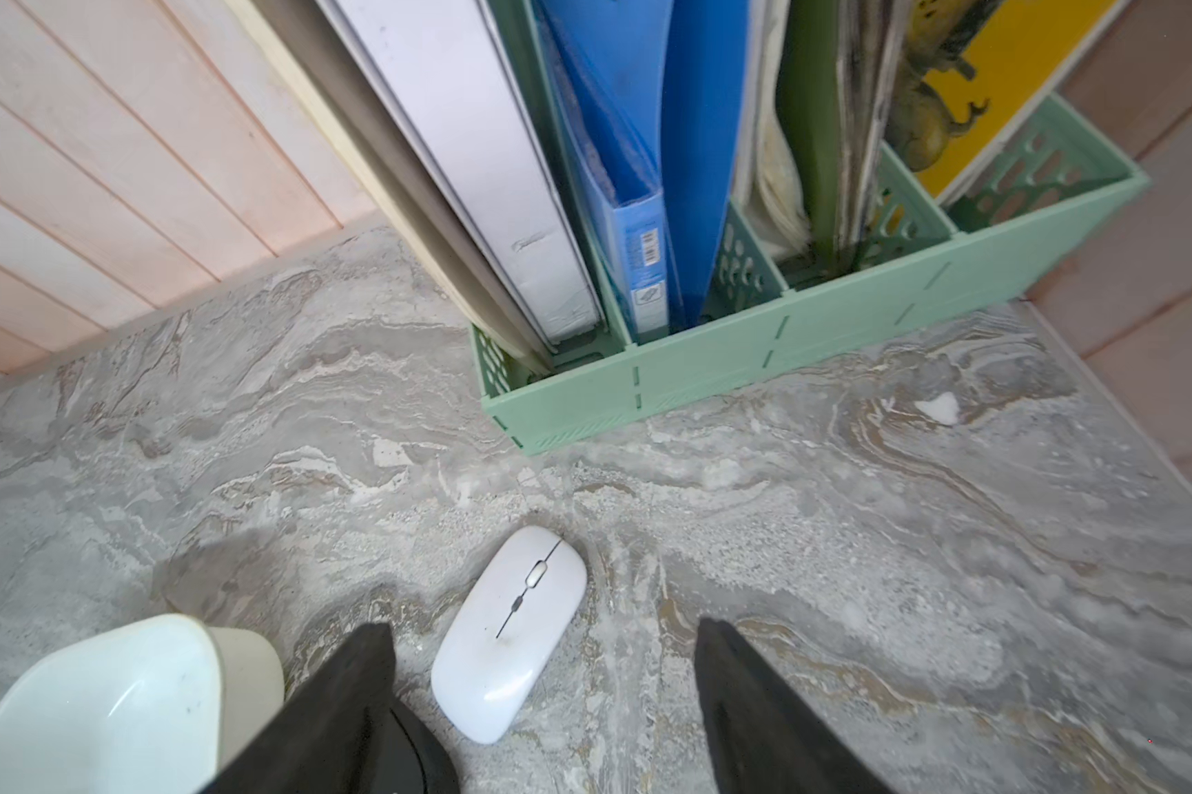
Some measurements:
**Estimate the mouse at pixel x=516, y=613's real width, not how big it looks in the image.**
about 59 millimetres

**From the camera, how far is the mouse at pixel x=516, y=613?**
about 265 millimetres

